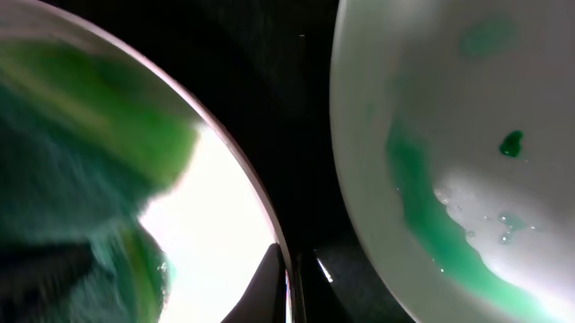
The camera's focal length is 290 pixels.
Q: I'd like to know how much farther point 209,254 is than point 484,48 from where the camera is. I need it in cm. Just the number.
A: 4.0
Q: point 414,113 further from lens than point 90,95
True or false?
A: False
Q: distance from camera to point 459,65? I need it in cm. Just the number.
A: 7.3
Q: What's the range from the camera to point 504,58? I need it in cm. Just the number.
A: 7.1
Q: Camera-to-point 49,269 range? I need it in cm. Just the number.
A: 9.7
